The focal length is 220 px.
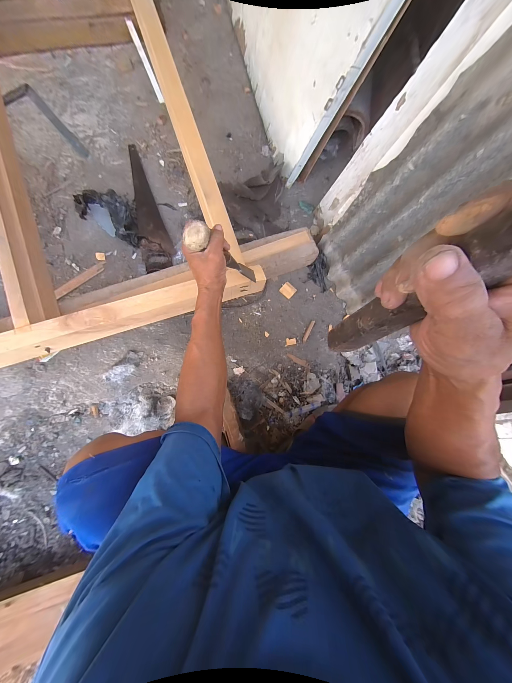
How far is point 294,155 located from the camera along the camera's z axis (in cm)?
71.0

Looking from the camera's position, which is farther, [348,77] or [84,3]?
[84,3]

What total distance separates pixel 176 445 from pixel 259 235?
72.8 centimetres

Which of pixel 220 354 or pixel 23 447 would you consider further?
pixel 23 447

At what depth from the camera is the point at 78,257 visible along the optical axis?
28.63 inches

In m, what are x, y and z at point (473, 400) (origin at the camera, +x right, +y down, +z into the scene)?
(0.184, 0.050, 0.185)

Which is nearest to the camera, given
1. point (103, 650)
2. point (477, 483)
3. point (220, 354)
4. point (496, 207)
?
point (496, 207)

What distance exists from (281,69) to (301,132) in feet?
0.676

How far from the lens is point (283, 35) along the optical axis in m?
0.626

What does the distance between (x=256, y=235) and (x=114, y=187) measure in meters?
0.523

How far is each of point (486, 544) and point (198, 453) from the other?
11.66 inches

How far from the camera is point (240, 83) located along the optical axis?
829mm

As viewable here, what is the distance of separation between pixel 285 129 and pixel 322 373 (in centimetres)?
81.4

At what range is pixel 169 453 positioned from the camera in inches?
10.99

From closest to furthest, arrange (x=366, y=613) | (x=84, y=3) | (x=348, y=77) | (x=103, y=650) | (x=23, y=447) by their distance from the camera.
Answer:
(x=103, y=650)
(x=366, y=613)
(x=348, y=77)
(x=23, y=447)
(x=84, y=3)

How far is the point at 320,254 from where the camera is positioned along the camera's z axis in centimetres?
75.0

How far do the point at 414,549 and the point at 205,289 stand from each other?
16.90 inches

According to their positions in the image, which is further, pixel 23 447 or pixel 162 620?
pixel 23 447

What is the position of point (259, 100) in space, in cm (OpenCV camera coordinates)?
(1.4, -88.0, 79.6)

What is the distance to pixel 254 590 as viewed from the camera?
0.642 feet

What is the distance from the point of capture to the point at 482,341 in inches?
4.94

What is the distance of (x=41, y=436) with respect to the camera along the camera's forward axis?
65.0 centimetres

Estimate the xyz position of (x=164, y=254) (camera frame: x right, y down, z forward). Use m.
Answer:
(-0.309, -0.293, 0.736)
